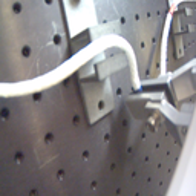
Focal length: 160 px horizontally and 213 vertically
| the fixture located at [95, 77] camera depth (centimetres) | 10.3 |
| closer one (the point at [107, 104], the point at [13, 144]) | point at [13, 144] |
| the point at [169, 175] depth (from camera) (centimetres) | 21.8 |
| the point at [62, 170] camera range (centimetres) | 11.8 |
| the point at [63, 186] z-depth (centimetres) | 11.5 |
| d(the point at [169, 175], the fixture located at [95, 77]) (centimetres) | 18.5 |
